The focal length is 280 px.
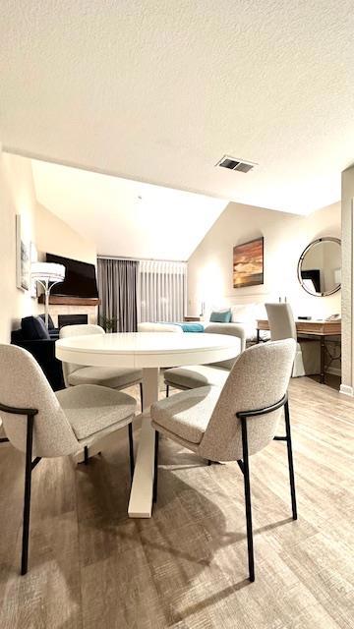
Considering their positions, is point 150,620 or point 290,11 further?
point 290,11

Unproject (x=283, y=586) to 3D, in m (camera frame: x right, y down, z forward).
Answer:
(0.35, 0.88, 0.91)

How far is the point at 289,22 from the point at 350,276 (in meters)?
2.24

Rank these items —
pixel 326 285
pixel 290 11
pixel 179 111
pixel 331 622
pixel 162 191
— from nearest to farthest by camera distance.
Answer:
1. pixel 331 622
2. pixel 290 11
3. pixel 179 111
4. pixel 326 285
5. pixel 162 191

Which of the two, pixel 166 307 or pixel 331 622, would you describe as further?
pixel 166 307

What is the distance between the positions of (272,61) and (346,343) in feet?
8.38

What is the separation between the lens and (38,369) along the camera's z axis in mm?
949

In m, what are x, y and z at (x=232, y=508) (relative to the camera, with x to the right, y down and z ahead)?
(0.25, 0.88, 1.27)

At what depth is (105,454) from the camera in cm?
176

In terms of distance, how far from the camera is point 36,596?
2.89 ft

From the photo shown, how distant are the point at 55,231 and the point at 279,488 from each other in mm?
5819

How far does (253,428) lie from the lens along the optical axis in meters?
0.96

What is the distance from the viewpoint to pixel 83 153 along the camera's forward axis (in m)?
2.47

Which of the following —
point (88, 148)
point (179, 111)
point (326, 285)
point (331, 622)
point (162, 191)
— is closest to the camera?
point (331, 622)

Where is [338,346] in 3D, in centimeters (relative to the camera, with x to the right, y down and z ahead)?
(220, 43, 381)

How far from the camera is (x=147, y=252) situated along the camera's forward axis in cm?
699

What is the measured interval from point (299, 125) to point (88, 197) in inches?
163

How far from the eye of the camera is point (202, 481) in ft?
4.85

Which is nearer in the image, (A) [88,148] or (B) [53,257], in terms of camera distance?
(A) [88,148]

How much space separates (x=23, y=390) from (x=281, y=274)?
178 inches

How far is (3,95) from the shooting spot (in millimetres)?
1794

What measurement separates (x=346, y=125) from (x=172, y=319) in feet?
19.3

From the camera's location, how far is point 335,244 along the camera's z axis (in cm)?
372
